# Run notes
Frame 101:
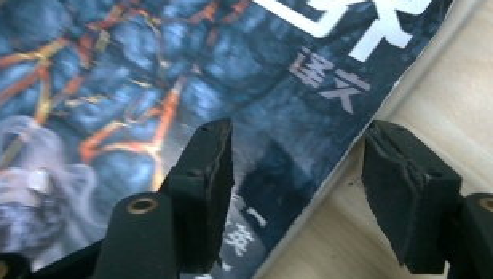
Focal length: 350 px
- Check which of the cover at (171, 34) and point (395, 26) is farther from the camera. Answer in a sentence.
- The cover at (171, 34) sits farther back.
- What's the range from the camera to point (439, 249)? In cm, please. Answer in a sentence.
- I'd estimate 6.8 cm.
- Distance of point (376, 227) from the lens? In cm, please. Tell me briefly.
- Around 10.9 cm.
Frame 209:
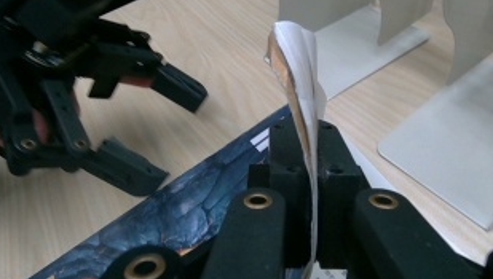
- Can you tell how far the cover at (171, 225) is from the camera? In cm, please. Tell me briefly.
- Around 23.8 cm.
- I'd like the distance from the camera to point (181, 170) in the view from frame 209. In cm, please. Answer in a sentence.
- The depth is 27.1 cm.
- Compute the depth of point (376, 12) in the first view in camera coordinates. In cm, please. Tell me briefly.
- Roughly 11.6 cm.
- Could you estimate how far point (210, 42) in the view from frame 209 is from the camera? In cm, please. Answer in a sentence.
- It's about 37.5 cm away.
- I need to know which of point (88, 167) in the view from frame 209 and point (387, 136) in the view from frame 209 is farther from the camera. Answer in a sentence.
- Point (387, 136) in the view from frame 209 is further away.
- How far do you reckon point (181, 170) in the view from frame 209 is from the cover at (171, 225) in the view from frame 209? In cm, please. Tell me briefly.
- Around 4.8 cm, point to point.
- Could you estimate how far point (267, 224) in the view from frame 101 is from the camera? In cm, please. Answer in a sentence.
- I'd estimate 11.4 cm.
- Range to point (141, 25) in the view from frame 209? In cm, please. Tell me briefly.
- 43.0 cm.
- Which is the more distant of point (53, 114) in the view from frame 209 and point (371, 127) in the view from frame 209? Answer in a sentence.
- Point (371, 127) in the view from frame 209 is further away.
